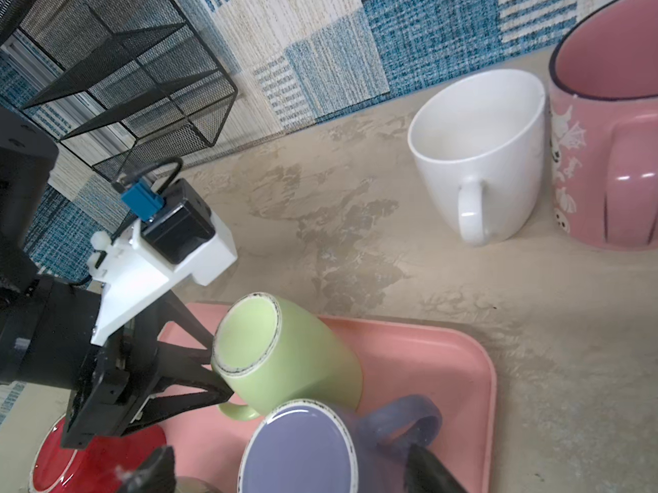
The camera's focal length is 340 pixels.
On which side of the blue connector at (142,201) do the gripper's jaws appear in the photo, left or right? Right
Lateral alignment with the white bracket at (152,269): which direction should the gripper move? Left
